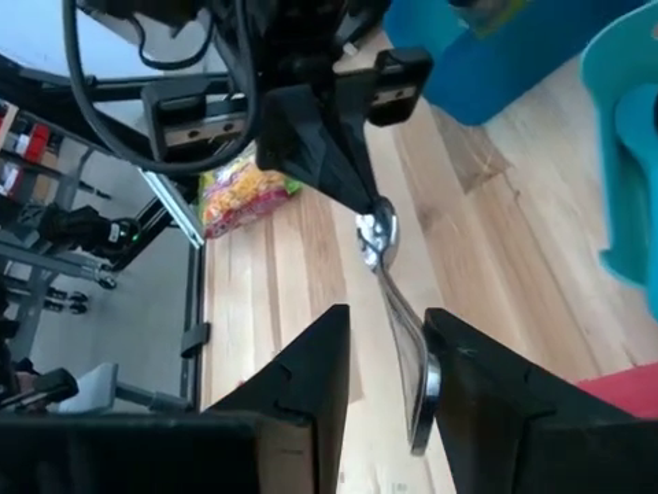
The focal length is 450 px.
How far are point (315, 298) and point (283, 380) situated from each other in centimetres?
35.9

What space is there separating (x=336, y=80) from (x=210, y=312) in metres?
0.382

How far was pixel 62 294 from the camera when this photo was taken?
3.293 meters

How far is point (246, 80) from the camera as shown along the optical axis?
0.243 metres

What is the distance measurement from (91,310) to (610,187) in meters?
3.690

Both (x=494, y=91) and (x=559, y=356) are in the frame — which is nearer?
(x=559, y=356)

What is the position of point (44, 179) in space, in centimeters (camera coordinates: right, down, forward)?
(-230.1, -55.0, 368.1)

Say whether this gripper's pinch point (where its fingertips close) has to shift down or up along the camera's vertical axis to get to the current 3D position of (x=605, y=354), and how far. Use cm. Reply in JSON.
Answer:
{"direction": "down", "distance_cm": 4.0}

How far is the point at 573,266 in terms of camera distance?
265mm

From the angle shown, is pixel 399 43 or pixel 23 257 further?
pixel 23 257

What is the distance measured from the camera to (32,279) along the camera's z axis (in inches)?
124.21

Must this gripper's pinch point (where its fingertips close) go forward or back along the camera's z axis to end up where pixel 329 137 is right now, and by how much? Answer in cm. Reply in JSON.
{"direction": "forward", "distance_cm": 13.8}

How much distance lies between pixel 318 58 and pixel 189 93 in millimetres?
78

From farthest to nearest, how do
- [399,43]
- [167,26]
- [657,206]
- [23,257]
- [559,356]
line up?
[23,257]
[399,43]
[167,26]
[559,356]
[657,206]

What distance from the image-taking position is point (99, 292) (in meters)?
3.383

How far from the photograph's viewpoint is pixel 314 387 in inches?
2.60

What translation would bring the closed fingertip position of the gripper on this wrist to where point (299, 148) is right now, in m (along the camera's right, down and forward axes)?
(-0.032, -0.075, 0.147)

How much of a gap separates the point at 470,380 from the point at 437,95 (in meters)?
0.288

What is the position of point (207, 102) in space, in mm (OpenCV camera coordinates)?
(-67, -80, 250)

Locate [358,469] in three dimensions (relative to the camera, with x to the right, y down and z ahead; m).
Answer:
(0.022, 0.164, 0.325)

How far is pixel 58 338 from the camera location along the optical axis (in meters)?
3.555

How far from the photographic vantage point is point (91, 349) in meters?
3.113

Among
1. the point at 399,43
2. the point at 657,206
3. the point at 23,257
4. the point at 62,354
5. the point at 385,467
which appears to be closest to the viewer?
the point at 657,206

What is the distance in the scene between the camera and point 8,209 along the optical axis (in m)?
0.793

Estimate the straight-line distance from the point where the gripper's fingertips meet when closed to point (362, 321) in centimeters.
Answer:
26.9

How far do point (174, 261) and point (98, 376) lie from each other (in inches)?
76.41

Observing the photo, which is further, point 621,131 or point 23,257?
point 23,257
